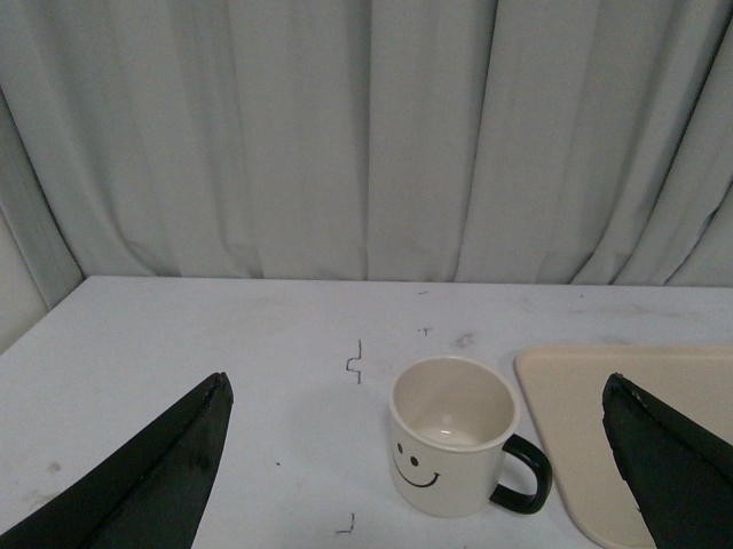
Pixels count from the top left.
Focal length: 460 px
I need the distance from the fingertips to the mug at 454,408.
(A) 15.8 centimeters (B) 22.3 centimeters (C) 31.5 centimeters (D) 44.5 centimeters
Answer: C
